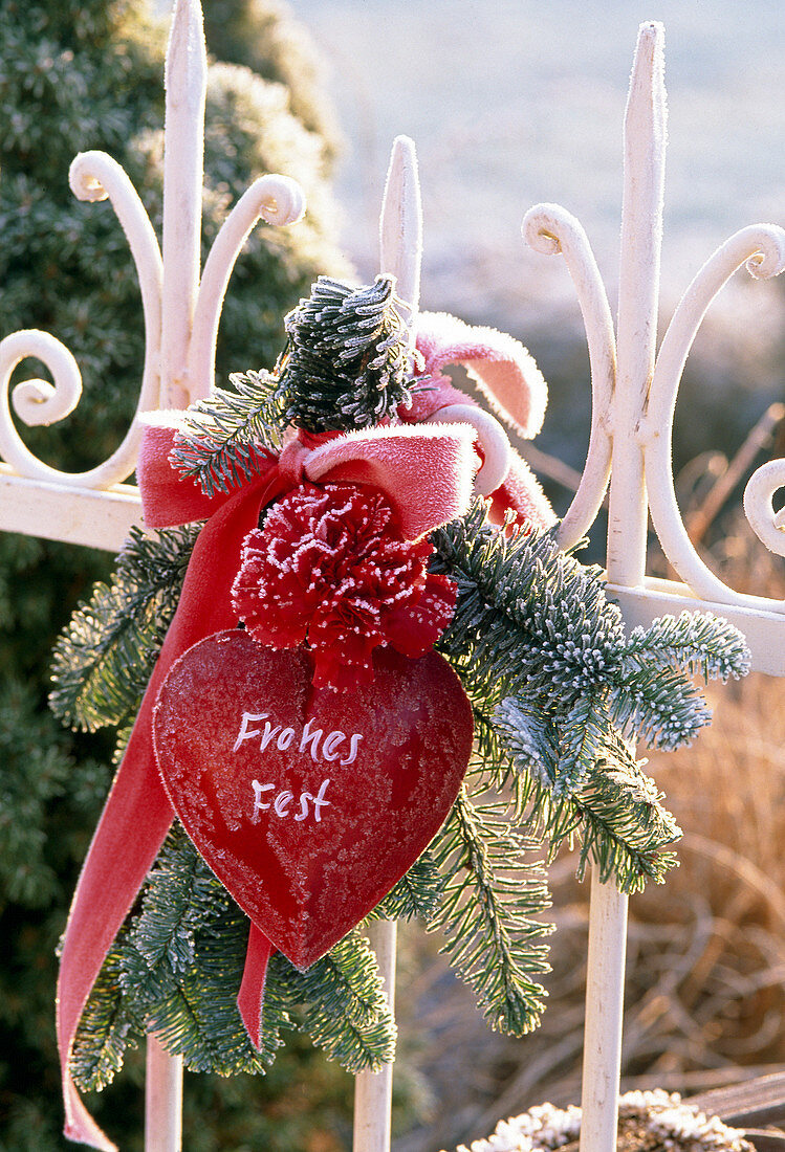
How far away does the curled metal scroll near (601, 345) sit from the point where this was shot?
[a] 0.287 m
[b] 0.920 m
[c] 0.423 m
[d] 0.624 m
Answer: d
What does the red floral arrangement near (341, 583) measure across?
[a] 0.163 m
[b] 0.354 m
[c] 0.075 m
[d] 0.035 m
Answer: c
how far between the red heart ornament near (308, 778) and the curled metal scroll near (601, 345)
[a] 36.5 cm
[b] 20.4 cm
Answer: b
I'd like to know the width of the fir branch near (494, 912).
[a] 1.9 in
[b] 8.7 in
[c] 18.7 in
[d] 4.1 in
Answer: a
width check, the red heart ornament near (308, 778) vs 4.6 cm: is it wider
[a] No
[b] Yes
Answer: b
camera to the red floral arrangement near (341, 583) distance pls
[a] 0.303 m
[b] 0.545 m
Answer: b
